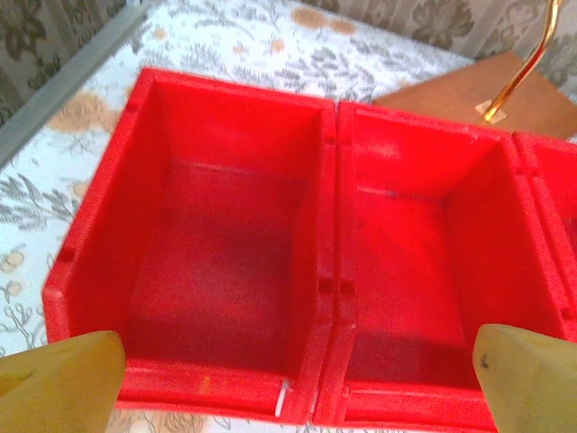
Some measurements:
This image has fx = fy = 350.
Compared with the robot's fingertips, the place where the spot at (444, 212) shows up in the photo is higher.
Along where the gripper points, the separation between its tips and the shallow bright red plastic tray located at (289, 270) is 13.4 cm.
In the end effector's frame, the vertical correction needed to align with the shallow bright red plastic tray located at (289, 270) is 6.7 cm down.
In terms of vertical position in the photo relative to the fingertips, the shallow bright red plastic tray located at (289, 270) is further up.
